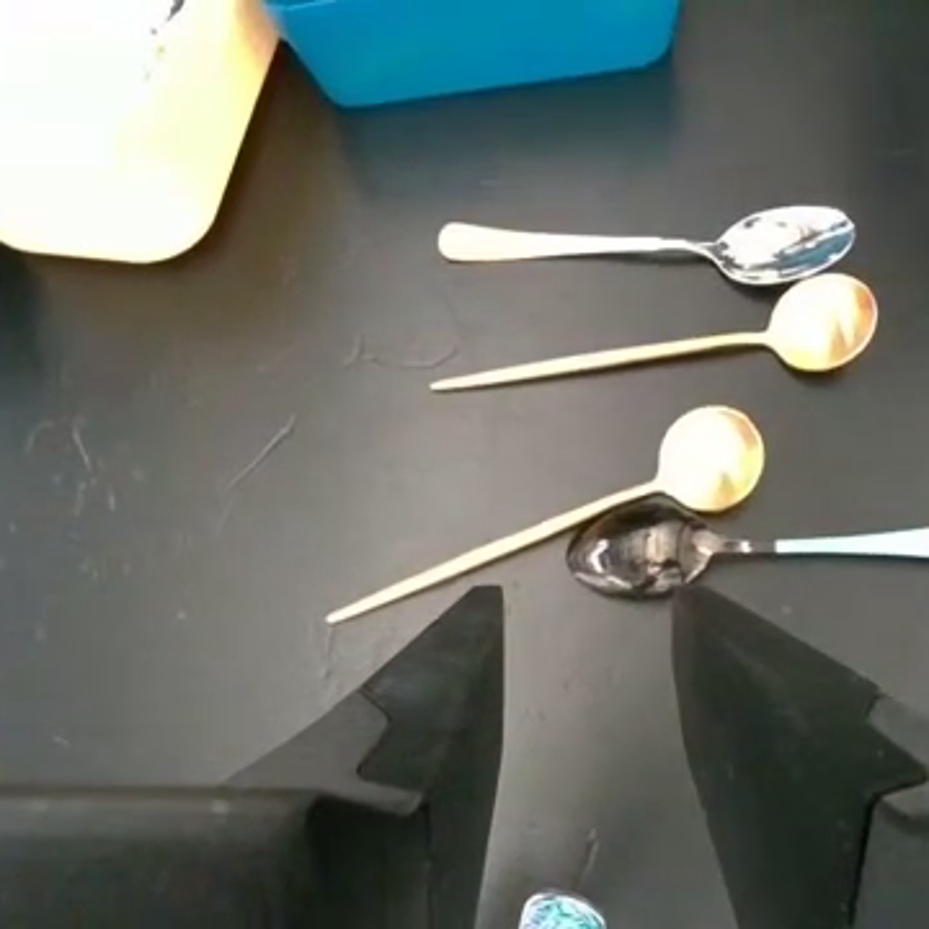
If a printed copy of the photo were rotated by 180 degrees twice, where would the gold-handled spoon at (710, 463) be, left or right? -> Right
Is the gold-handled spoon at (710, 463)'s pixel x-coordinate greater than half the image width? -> Yes
